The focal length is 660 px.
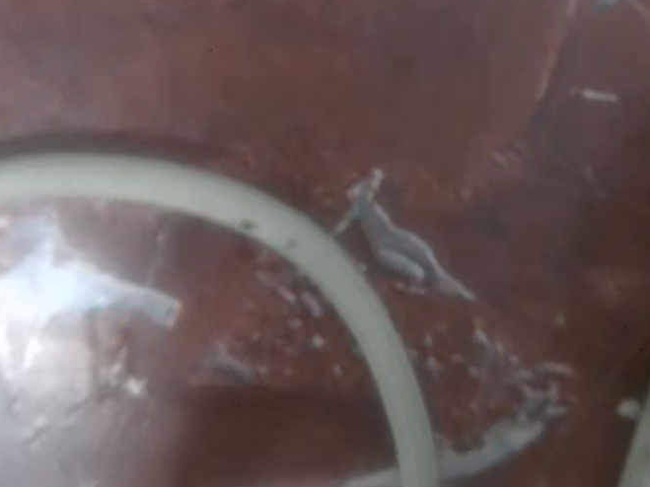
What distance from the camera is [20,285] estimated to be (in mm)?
90

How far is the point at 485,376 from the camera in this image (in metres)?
0.100

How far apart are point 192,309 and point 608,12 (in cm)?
6.6

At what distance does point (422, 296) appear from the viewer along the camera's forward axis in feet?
0.311

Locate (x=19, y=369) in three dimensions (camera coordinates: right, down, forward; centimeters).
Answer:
(-4.2, 1.6, 9.4)

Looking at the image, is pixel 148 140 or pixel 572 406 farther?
pixel 572 406

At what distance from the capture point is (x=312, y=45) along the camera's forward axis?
0.081 m

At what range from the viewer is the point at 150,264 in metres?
0.090

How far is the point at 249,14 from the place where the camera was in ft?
0.259

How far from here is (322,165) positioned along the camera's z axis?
0.087 m

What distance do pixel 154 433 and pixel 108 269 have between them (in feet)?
0.082

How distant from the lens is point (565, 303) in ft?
0.318

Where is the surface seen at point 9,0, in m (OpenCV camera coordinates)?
(-0.037, -0.027, 0.076)

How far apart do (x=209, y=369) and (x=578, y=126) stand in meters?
0.060

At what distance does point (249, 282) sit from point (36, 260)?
0.092 ft

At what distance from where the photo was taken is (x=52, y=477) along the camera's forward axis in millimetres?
101

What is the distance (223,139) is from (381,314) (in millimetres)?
32

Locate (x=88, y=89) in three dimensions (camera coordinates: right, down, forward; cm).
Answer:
(-2.9, -1.8, 8.1)
